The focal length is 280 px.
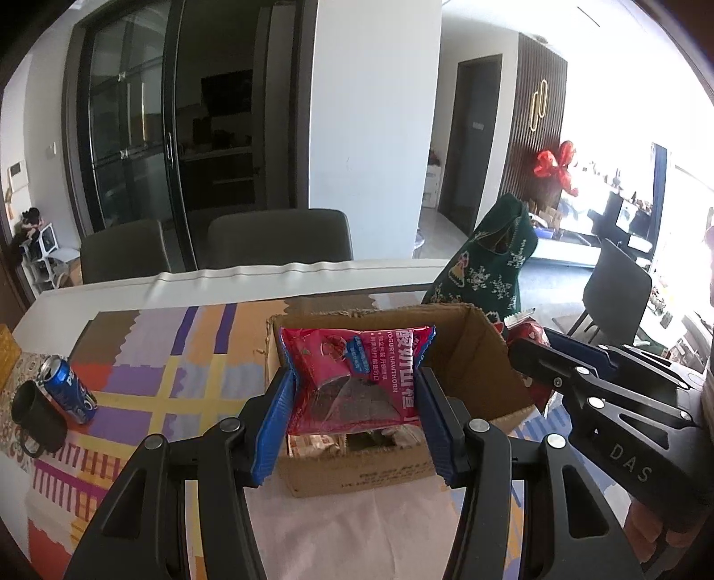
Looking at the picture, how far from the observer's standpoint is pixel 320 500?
0.248 m

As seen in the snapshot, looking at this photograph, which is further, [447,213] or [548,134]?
[447,213]

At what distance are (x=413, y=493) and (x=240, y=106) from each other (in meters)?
3.642

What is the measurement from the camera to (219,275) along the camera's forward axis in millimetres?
593

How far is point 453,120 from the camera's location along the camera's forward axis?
2687 millimetres

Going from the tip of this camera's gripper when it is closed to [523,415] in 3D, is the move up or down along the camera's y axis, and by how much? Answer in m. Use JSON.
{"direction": "down", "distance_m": 0.064}

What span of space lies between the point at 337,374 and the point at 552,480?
95 millimetres

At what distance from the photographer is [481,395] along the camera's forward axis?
0.953 ft

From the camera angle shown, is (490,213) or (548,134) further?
(548,134)

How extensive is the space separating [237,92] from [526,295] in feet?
12.166

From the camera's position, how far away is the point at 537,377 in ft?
0.362

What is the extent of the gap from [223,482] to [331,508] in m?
0.265

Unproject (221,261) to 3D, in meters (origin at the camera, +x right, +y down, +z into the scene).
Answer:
(-0.332, -0.106, 0.628)

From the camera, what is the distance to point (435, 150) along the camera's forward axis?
3.197 meters

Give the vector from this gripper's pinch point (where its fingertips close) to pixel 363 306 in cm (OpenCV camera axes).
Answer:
(1.8, -2.8, 40.5)

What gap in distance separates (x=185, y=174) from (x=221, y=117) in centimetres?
81.8

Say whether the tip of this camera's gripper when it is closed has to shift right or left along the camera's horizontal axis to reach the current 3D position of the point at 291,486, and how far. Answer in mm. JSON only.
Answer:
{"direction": "left", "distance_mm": 57}

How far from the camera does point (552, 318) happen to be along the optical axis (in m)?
1.716

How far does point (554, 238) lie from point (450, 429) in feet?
9.289

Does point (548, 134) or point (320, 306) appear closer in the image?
point (320, 306)

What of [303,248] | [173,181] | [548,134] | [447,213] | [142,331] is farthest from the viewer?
[447,213]

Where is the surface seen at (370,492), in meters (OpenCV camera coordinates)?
(0.019, 0.216, 0.259)

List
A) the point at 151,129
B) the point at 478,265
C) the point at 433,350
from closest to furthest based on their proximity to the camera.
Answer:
the point at 433,350
the point at 478,265
the point at 151,129

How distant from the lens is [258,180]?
1421mm

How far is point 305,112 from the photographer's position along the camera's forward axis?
100.5 cm

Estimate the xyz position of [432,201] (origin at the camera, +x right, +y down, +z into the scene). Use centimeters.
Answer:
(105.3, -136.0, 340.2)

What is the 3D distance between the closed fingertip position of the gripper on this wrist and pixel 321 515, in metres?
0.226
